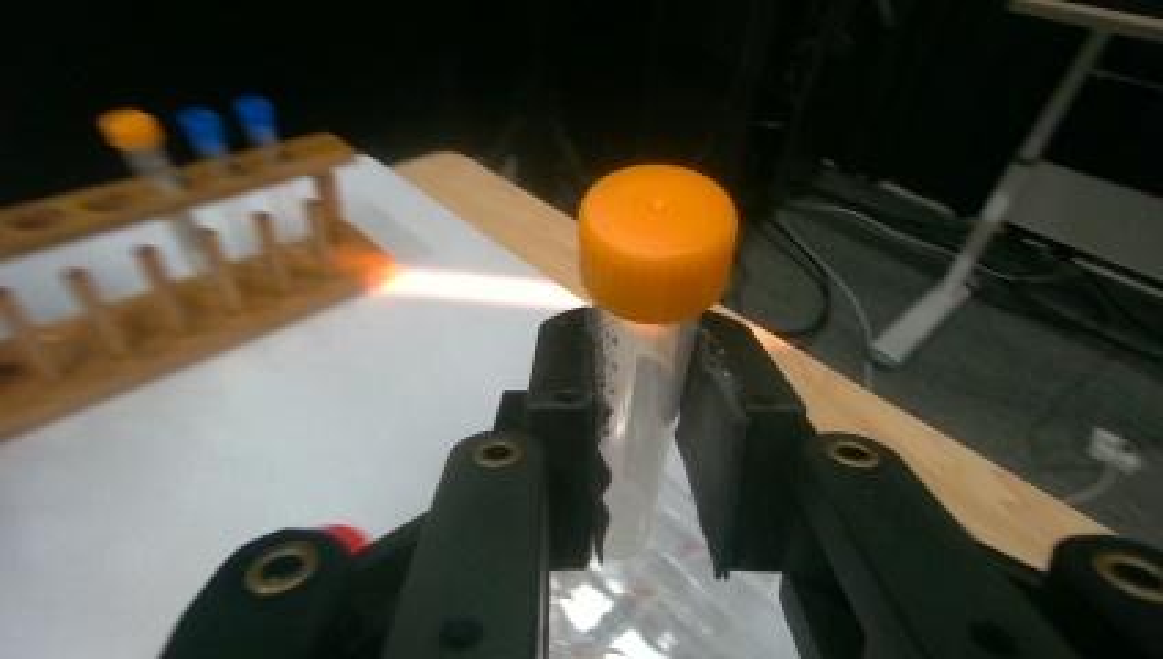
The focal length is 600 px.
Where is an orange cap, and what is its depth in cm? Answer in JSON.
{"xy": [656, 215], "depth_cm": 6.5}
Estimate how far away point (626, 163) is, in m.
1.55
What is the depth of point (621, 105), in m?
1.46
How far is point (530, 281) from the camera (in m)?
0.43
